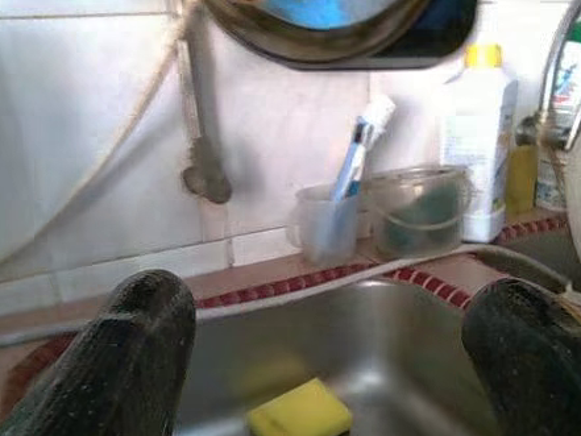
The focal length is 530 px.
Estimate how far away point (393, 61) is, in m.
0.608
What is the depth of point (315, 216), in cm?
58.9
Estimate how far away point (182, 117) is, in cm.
54.3
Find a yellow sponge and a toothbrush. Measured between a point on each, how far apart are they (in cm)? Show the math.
Yellow sponge: at (306, 418), depth ≈ 55.9 cm
Toothbrush: at (370, 125), depth ≈ 54.3 cm
Offset in the image plane ≈ 31.2 cm
Depth offset = 55.9 - 54.3 = 1.6 cm
Total distance = √(offset in the image plane² + depth offset²) = √(31.2² + 1.6²) = 31.2 cm
